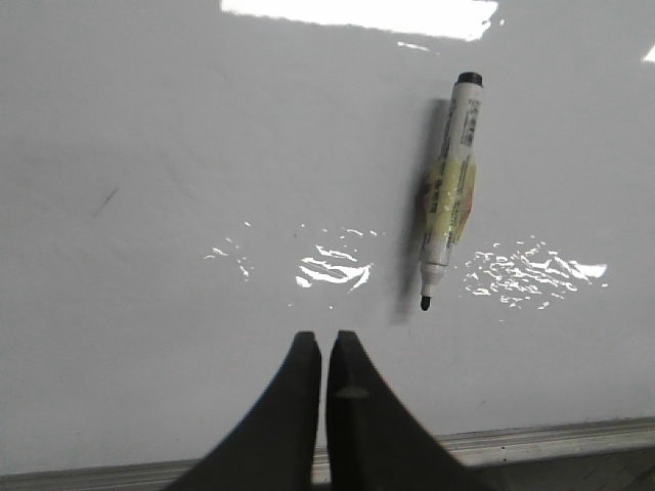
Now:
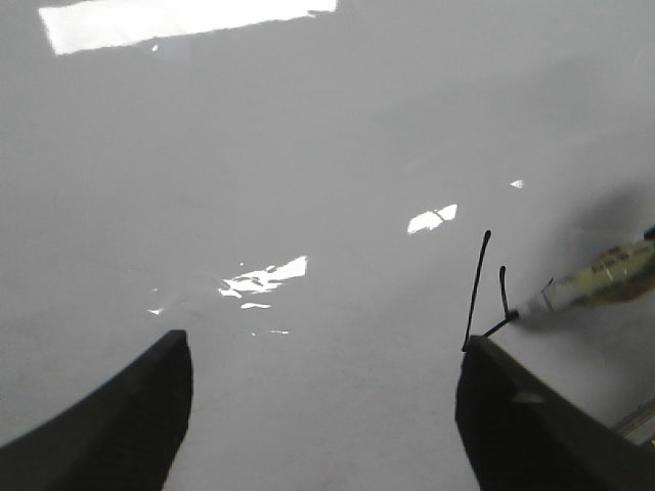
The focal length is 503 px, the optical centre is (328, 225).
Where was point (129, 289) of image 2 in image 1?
[346, 134]
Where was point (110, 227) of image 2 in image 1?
[348, 84]
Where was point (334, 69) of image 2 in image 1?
[539, 26]
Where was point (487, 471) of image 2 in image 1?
on the gripper
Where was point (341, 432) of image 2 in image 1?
[456, 307]
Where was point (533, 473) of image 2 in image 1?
on the gripper
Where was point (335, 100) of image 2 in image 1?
[532, 51]
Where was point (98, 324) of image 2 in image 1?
[320, 150]
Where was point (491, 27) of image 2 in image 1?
out of view
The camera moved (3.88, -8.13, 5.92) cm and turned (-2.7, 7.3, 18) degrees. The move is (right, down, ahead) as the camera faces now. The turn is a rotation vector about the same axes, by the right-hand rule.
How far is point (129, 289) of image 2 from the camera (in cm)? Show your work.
In image 1: (346, 134)
Lens distortion: small
With the camera's turn undone = (346, 134) rotated by (2.7, -7.3, -18) degrees = (249, 118)
Parallax in y = 118 − 289 = -171 px
Pixels from centre = 118 − 225 = -107 px
Depth = (focal length × move down − pixels from centre × move ahead) / parallax = (503 × (-8.13) − (-107) × 5.92) / (-171) = (-4089.39 − (-633.44)) / (-171) = -3455.95 / (-171) = 20.2 cm
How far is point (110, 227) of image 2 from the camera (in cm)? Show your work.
In image 1: (348, 84)
Lens distortion: small
With the camera's turn undone = (348, 84) rotated by (2.7, -7.3, -18) degrees = (235, 68)
Parallax in y = 68 − 227 = -159 px
Pixels from centre = 68 − 225 = -157 px
Depth = (focal length × move down − pixels from centre × move ahead) / parallax = (503 × (-8.13) − (-157) × 5.92) / (-159) = (-4089.39 − (-929.44)) / (-159) = -3159.95 / (-159) = 19.9 cm
